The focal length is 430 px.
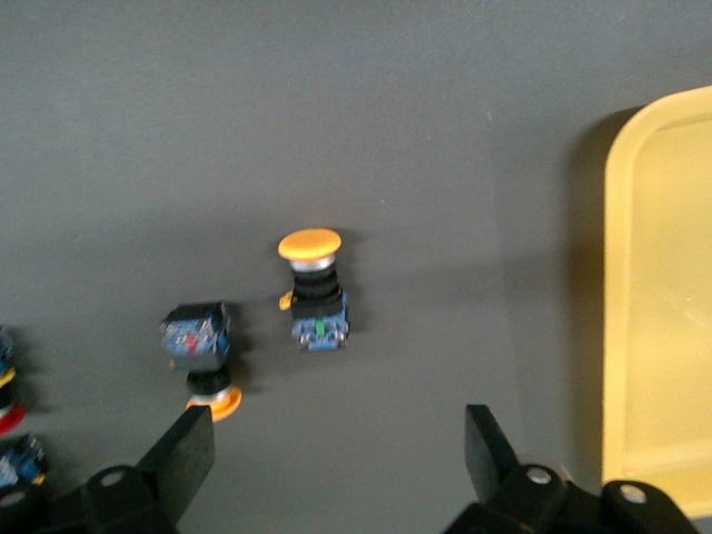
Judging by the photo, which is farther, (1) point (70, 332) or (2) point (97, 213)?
(1) point (70, 332)

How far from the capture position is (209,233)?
0.940ft

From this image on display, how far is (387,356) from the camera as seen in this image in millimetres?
323

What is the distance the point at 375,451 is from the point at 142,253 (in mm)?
238

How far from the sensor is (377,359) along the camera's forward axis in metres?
0.32

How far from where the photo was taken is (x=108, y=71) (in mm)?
248

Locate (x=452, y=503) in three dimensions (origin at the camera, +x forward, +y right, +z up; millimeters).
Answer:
(381, 83, -209)

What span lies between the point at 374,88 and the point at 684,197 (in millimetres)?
208

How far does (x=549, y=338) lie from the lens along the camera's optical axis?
12.45 inches

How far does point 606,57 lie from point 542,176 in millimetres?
74

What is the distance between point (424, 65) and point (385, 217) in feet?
0.31

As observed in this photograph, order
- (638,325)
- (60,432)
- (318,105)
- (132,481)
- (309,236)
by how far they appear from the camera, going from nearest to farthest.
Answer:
1. (132,481)
2. (318,105)
3. (309,236)
4. (638,325)
5. (60,432)

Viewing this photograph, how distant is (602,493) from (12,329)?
0.38m

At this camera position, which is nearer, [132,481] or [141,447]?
[132,481]

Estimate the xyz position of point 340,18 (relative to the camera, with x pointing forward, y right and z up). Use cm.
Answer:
(23.9, -1.0, 14.0)

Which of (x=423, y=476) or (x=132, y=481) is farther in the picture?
(x=423, y=476)

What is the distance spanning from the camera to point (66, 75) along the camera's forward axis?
0.817ft

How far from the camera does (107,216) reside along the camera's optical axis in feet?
0.92

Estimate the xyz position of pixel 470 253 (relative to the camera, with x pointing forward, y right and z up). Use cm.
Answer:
(29.2, 7.5, 1.1)

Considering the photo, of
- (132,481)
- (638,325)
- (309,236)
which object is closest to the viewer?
(132,481)

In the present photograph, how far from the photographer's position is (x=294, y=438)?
1.157 feet

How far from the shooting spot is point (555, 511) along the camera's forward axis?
0.305ft

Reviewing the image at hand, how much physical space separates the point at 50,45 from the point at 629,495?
330mm
